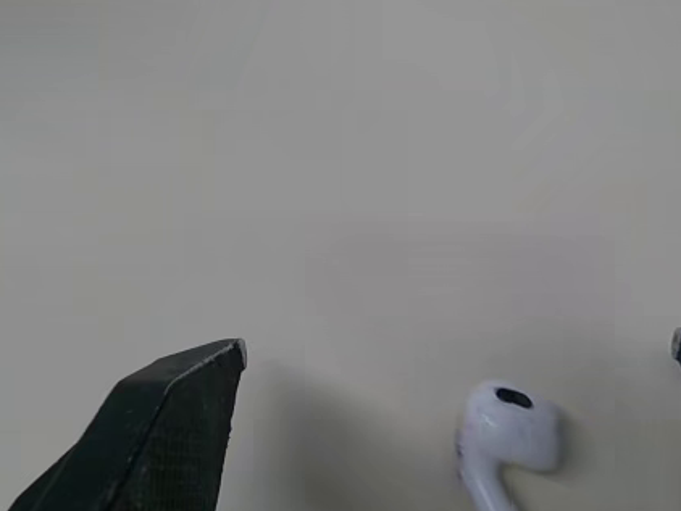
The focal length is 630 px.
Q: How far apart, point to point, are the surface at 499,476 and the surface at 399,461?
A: 1.7 cm
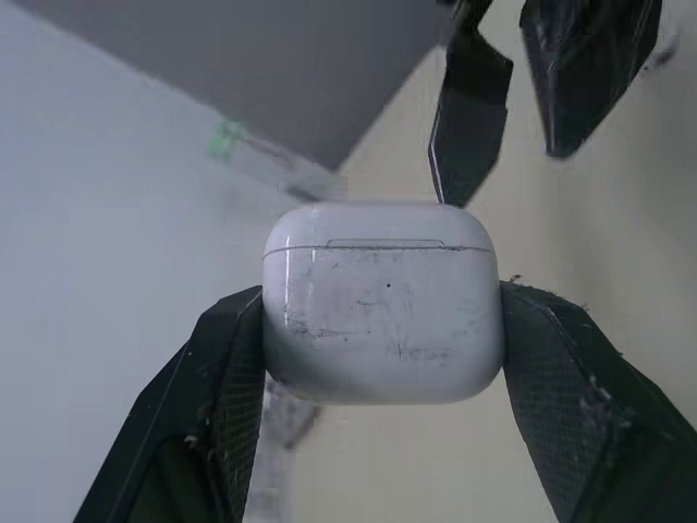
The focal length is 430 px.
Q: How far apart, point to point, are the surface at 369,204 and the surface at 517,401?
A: 5.2 cm
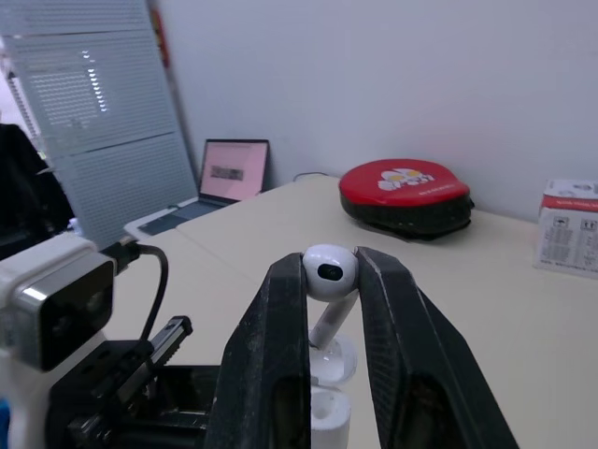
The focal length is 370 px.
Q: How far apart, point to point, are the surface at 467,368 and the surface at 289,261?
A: 4.8 cm
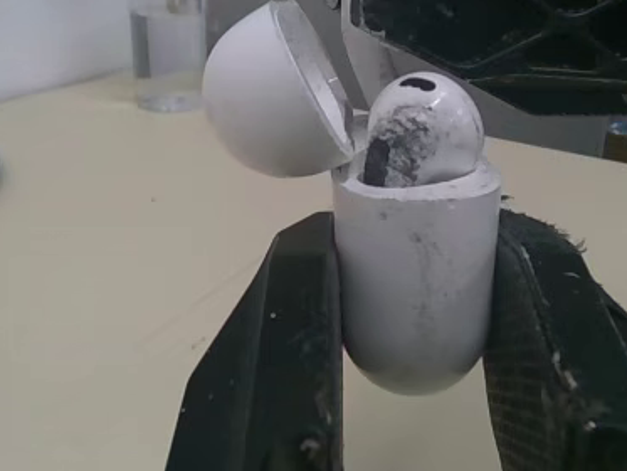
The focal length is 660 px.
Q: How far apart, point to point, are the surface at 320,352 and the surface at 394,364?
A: 1.8 cm
